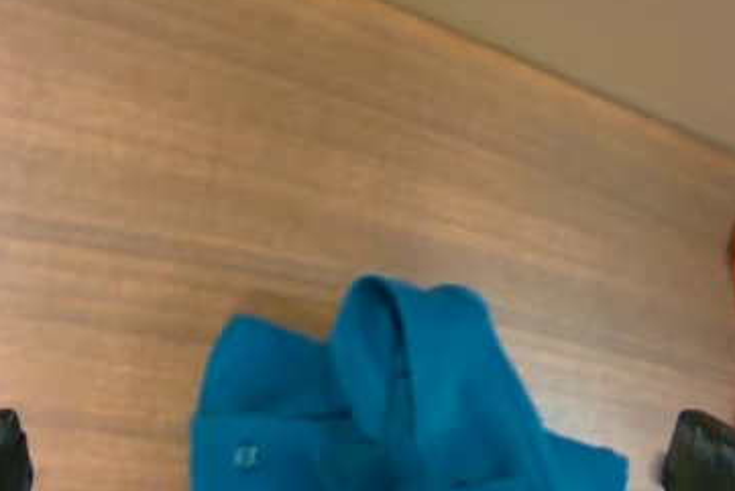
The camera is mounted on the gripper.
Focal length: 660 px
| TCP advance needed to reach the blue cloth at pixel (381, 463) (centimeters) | 18.8 |
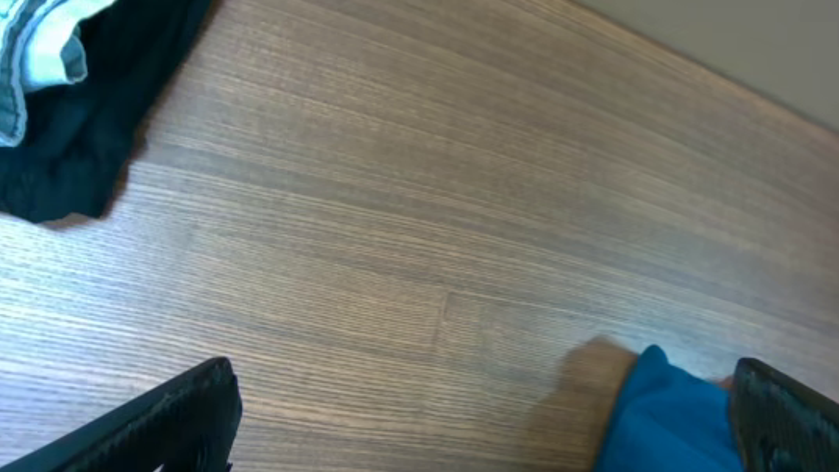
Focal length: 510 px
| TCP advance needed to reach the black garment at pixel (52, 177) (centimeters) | 17.1 |
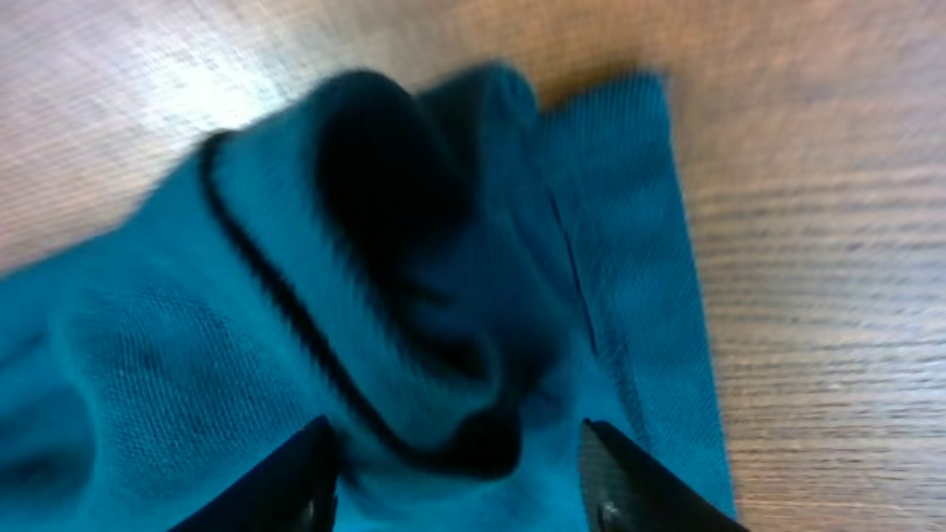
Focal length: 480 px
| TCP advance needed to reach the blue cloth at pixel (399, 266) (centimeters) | 1.7 |
